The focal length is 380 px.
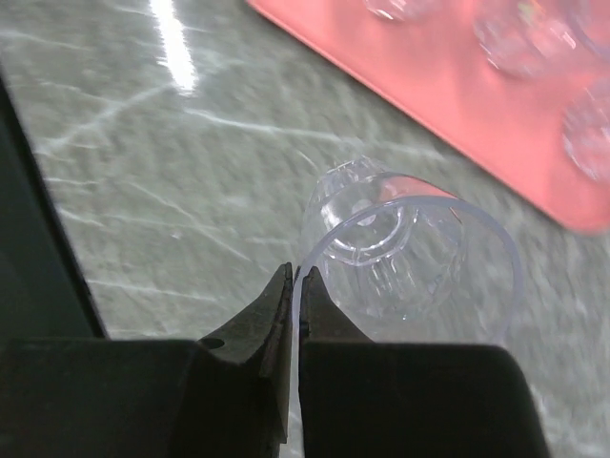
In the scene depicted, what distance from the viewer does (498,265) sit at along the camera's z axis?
0.838 ft

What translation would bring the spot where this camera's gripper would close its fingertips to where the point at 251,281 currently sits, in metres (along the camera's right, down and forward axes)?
(-0.039, 0.021, 0.122)

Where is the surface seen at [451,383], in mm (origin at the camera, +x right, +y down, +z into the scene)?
(12, 13, 31)

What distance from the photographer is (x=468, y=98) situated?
0.787ft

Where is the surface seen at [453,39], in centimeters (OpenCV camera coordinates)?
(8.7, -11.6, 23.1)

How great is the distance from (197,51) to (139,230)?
12.5cm

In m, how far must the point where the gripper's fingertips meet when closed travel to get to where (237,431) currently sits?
0.098

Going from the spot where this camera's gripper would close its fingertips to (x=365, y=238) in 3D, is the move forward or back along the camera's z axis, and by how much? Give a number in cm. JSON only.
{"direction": "forward", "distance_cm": 7.4}

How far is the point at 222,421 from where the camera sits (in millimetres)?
44

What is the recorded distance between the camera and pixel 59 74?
23.2 centimetres

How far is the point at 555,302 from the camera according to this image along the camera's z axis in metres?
0.284

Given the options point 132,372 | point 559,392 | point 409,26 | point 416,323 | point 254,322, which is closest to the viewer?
point 132,372

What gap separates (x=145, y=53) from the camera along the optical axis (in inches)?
9.06

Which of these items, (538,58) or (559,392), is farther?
(559,392)

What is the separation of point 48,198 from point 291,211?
0.542 feet

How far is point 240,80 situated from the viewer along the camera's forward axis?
23.6cm

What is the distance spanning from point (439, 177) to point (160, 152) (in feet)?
0.616

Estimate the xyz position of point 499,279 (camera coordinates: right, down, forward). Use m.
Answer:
(0.130, 0.036, 0.259)

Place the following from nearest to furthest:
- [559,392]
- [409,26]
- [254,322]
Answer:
[254,322], [409,26], [559,392]

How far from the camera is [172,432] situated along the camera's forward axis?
3.0 centimetres

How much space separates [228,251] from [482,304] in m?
0.184

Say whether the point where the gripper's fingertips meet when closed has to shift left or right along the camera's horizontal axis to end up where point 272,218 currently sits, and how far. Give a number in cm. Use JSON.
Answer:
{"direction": "left", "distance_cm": 2.2}

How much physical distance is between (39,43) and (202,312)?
201 mm

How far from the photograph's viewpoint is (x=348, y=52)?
0.230m

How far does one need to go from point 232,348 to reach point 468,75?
0.234m

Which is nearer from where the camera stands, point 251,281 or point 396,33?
point 396,33
